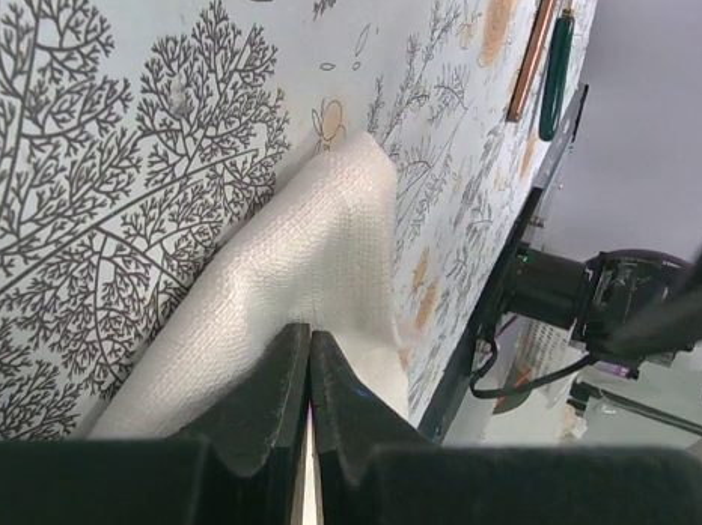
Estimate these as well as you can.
<question>From this vantage point, how far off is the surface at 100,139?
1) 1.6 inches
2) 0.8 inches
3) 3.2 inches
4) 6.5 inches</question>
<answer>3) 3.2 inches</answer>
<question>From this vantage point, how far off is the surface at 558,271?
1) 7.7 inches
2) 12.5 inches
3) 33.2 inches
4) 20.4 inches</question>
<answer>4) 20.4 inches</answer>
<question>From this vantage point, how far off is the surface at 146,39?
1) 7.6 inches
2) 5.0 inches
3) 3.3 inches
4) 11.6 inches</question>
<answer>3) 3.3 inches</answer>
<question>From this vantage point, how far off is the surface at 8,340?
1) 1.6 inches
2) 3.0 inches</question>
<answer>2) 3.0 inches</answer>
<question>From this vantage point, how far off is the surface at 353,304?
1) 6.0 inches
2) 3.2 inches
3) 0.9 inches
4) 1.7 inches</question>
<answer>1) 6.0 inches</answer>
<question>From this vantage point, how far off is the surface at 594,339?
1) 19.5 inches
2) 12.0 inches</question>
<answer>1) 19.5 inches</answer>
<question>Let me know the depth of the surface at 683,248.
1) 30.5 inches
2) 15.1 inches</question>
<answer>1) 30.5 inches</answer>
